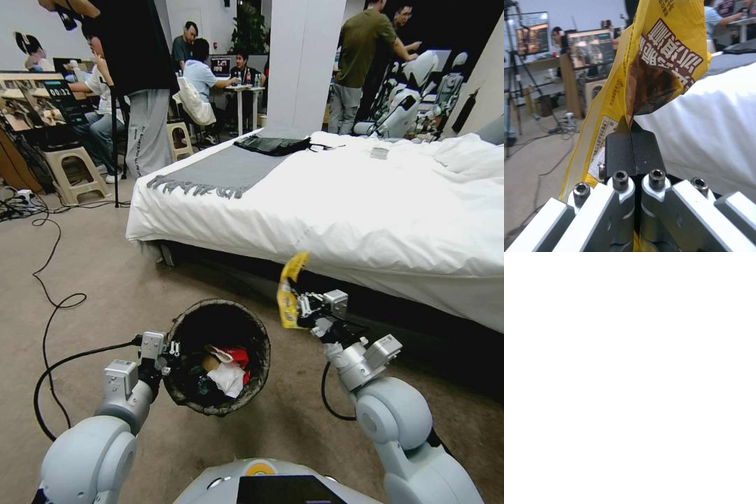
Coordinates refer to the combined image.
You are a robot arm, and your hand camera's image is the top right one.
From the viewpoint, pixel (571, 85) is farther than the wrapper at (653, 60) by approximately 2.2 m.
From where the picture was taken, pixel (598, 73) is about 2.3 m away.
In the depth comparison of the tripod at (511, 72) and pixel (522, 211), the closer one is pixel (522, 211).
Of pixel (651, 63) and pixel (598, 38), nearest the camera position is pixel (651, 63).
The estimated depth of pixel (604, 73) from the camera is 2.3 m.
